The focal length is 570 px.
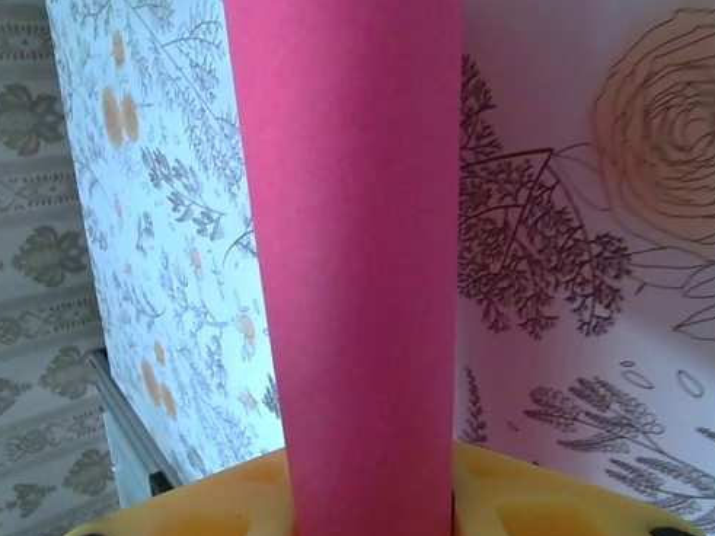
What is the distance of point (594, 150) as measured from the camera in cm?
10.9

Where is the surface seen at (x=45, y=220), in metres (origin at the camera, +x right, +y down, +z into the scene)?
(-0.320, -0.049, 0.584)

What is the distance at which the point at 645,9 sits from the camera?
95mm

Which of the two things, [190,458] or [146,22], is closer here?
[146,22]

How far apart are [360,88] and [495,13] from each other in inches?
3.32

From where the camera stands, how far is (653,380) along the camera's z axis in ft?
0.36

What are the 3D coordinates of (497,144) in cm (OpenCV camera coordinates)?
(3.2, -2.8, 12.8)

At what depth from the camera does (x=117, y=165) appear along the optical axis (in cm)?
38.5

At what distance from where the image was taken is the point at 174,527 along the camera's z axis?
2.71 inches

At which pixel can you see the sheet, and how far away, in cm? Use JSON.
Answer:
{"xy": [342, 194], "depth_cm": 5.3}

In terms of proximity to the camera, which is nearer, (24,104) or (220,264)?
(220,264)

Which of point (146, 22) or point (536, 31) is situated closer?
point (536, 31)

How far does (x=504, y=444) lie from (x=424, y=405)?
9.7 cm

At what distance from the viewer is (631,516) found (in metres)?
0.07

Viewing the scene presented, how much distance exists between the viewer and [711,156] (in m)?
0.09

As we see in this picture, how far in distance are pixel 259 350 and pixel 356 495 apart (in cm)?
20.4

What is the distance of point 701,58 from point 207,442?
0.35m

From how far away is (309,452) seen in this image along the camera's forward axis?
6.4cm
